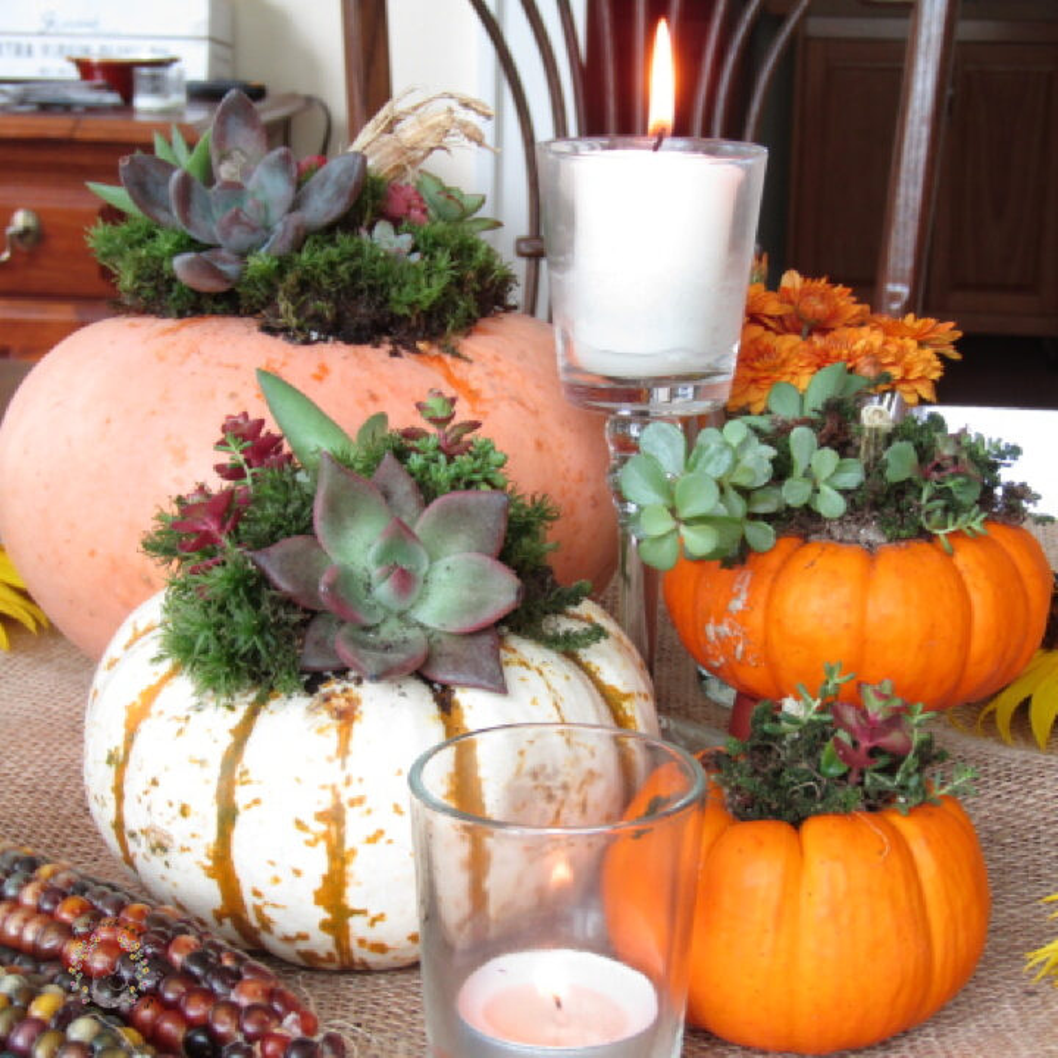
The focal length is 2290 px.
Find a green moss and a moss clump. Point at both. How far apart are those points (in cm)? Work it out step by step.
Green moss: pixel (275, 510), depth: about 50.7 cm
Moss clump: pixel (835, 757), depth: about 48.3 cm
Difference across the image: about 13.1 cm
Depth difference = 50.7 - 48.3 = 2.4 cm
Total distance = sqrt(difference across the image^2 + depth difference^2) = sqrt(13.1^2 + 2.4^2) = 13.3 cm
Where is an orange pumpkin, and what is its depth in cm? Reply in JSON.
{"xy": [870, 613], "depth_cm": 57.1}
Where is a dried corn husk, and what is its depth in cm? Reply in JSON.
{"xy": [419, 131], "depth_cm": 66.3}
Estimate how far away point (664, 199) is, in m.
0.56
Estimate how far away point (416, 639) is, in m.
0.50
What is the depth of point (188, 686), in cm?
51.2
